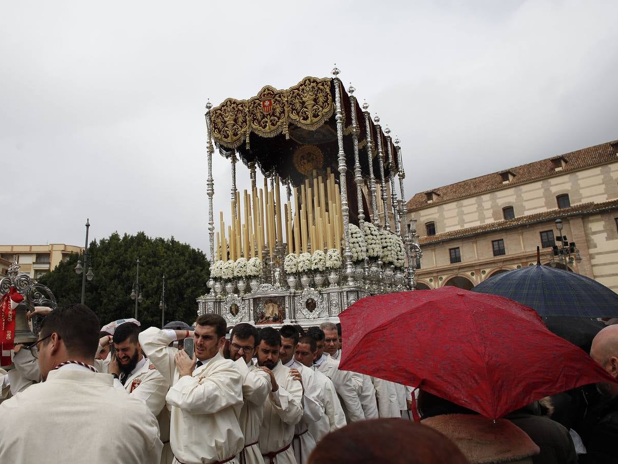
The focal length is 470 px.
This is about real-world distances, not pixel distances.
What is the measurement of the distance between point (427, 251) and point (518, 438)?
3701 cm

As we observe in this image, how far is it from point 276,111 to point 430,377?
12.7 meters

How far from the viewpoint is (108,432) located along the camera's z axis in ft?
7.74

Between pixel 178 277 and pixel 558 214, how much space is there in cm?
2670

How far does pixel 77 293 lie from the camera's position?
3189 cm

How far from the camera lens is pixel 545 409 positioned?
12.0ft

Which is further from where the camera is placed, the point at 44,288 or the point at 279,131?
the point at 279,131

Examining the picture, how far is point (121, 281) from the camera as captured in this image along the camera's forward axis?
1212 inches

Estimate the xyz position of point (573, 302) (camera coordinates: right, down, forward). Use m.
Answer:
(2.55, 0.68, 4.60)

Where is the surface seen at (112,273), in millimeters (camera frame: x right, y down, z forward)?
(-12823, 2701, 30371)

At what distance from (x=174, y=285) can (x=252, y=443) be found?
2874 cm

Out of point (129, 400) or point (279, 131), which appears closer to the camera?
point (129, 400)

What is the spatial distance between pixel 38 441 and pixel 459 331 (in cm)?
229

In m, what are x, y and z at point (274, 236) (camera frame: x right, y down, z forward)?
(-1.08, 0.15, 14.56)

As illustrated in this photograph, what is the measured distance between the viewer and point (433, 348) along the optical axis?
2.71 meters

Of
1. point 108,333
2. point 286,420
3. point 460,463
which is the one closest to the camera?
point 460,463

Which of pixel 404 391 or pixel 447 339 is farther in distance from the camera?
pixel 404 391

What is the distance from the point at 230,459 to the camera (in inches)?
145

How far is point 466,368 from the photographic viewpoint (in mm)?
2542

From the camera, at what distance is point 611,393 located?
118 inches

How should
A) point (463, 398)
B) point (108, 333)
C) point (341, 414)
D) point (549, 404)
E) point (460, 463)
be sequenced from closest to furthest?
point (460, 463) < point (463, 398) < point (549, 404) < point (341, 414) < point (108, 333)

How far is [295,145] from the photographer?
53.6 feet

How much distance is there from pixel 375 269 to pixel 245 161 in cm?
623
